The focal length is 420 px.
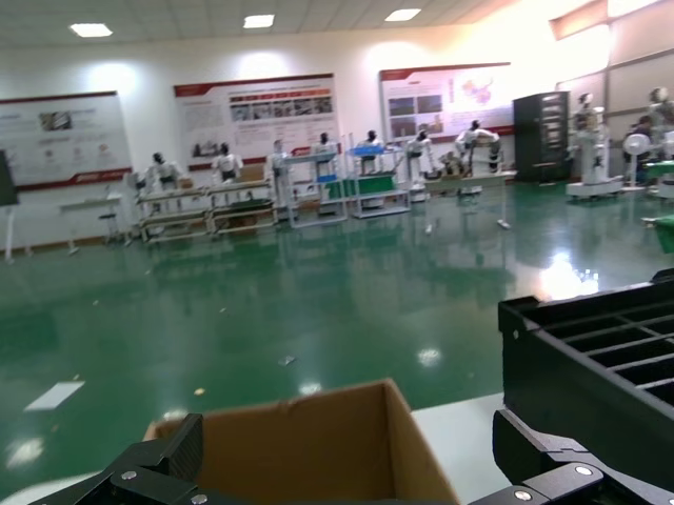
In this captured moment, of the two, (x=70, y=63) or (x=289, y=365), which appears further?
(x=70, y=63)

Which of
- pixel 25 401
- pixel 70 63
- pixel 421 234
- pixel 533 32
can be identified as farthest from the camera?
pixel 533 32

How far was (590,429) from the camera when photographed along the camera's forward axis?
436 mm

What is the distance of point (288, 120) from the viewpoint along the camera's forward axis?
735.1 cm

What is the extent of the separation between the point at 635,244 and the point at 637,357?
3.952m

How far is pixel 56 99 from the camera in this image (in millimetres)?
6377

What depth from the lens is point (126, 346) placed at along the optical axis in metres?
2.935

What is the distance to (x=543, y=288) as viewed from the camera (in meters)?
2.984

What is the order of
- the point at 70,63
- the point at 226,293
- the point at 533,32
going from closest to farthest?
the point at 226,293 < the point at 70,63 < the point at 533,32

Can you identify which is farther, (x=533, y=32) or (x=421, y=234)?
(x=533, y=32)

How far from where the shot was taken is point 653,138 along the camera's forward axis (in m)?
5.374

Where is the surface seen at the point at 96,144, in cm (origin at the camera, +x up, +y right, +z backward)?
(170.4, -382.4, -658.6)

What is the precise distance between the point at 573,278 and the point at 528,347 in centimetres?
303.1

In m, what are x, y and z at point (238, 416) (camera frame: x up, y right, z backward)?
(-0.166, -0.096, -0.412)

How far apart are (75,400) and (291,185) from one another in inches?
189.69

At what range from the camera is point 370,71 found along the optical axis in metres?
7.484

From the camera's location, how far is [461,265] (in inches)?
147.31

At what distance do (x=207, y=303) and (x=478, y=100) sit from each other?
6.555m

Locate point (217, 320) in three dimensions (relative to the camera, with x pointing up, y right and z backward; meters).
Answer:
(-0.541, -0.905, -3.203)

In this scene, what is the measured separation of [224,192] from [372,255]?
2967 millimetres

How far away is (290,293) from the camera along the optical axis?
11.763ft

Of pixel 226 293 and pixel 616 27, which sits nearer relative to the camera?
pixel 226 293

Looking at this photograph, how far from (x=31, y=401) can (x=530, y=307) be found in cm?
286.1
